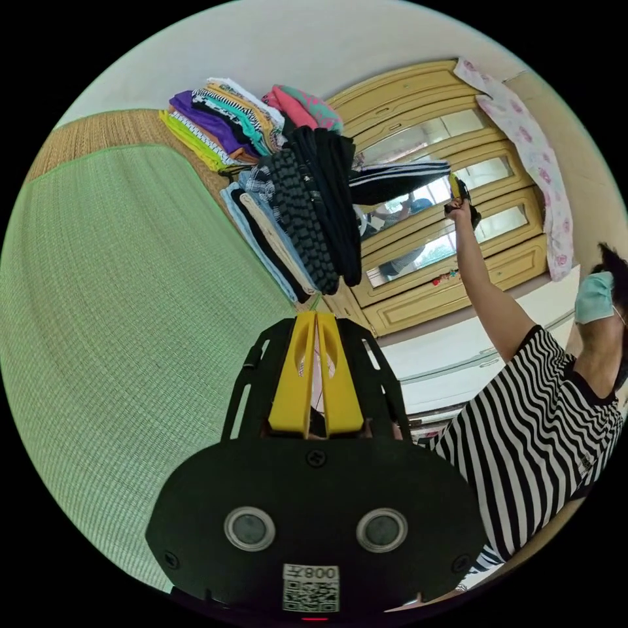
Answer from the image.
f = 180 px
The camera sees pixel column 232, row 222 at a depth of 0.37 m.
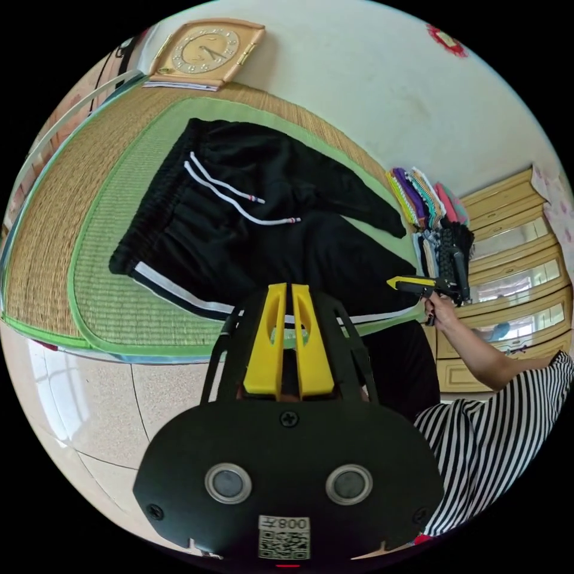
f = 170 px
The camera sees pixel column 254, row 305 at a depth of 0.10 m.
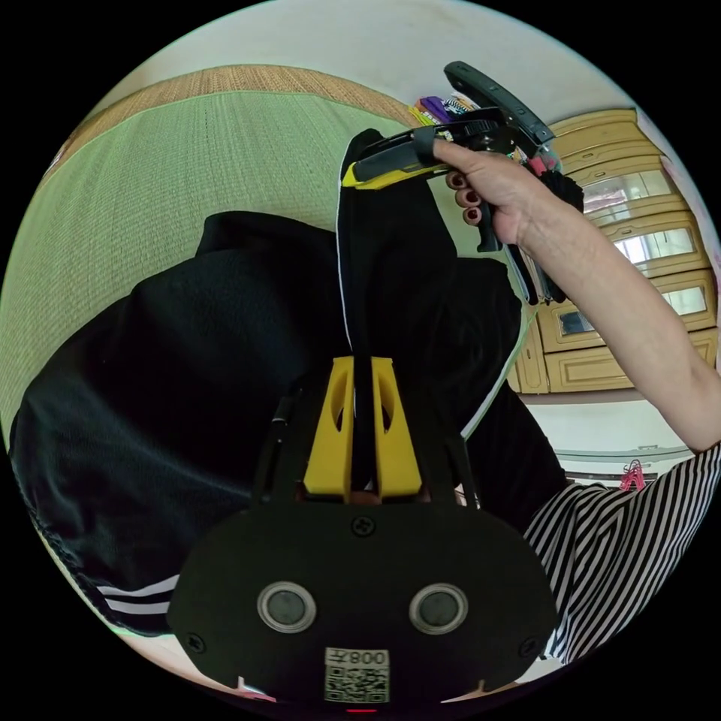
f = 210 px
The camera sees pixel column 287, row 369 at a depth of 0.14 m.
